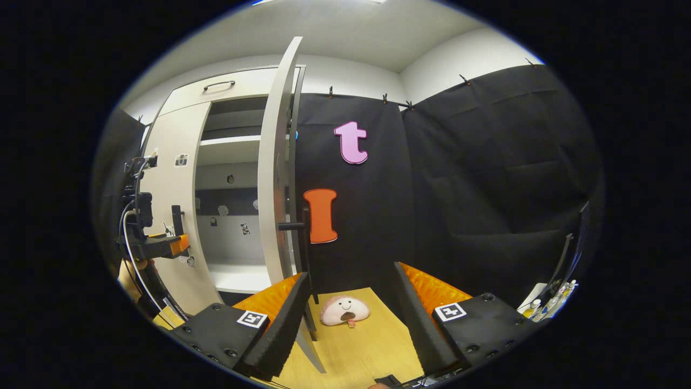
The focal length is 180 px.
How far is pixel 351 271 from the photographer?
0.802 metres

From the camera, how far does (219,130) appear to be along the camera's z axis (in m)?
0.510

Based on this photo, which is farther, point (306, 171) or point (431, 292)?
point (306, 171)

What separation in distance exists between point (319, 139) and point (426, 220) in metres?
0.806

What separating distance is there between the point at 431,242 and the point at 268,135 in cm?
107.5

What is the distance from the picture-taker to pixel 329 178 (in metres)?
0.784

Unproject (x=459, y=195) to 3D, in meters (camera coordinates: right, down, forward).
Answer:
(0.616, -0.017, 0.798)

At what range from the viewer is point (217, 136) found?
1.684ft

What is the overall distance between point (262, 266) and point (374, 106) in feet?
3.635

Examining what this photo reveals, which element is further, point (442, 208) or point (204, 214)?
point (442, 208)

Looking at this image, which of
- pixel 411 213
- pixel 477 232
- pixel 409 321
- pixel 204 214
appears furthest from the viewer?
pixel 411 213

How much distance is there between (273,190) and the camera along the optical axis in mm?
136

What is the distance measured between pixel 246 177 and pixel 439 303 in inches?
27.32

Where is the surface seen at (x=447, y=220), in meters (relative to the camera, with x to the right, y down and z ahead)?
(0.583, 0.144, 0.868)

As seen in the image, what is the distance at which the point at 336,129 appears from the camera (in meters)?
0.809

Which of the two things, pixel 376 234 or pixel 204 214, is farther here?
pixel 376 234

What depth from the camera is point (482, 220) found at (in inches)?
26.65

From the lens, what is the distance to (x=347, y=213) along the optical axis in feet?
2.646

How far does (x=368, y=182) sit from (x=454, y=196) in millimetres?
496

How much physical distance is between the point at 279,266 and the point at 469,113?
1.075 m

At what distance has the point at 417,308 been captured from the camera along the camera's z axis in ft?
0.243

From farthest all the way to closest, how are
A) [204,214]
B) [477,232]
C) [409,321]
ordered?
[477,232], [204,214], [409,321]

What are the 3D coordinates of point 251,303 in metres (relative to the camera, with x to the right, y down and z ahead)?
(-0.063, 0.078, 0.081)
